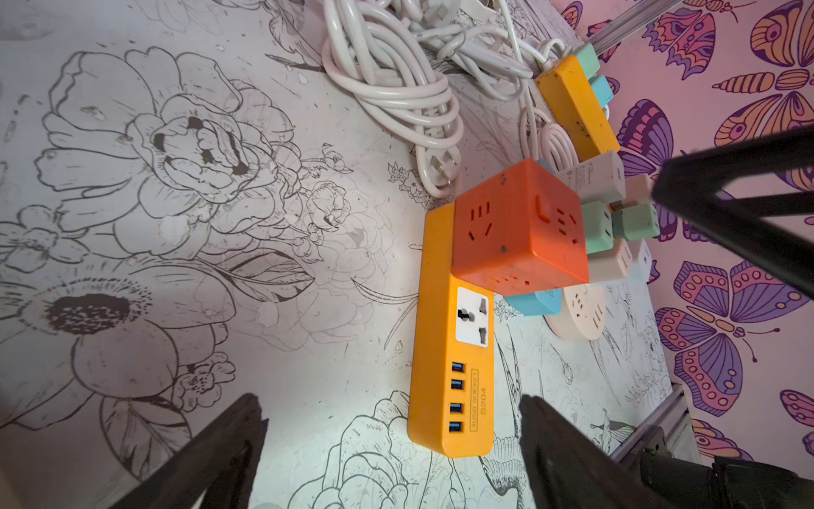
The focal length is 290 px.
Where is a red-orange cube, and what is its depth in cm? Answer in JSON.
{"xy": [520, 230], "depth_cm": 15.5}
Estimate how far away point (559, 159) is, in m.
0.395
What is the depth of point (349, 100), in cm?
20.7
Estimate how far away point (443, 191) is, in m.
0.244
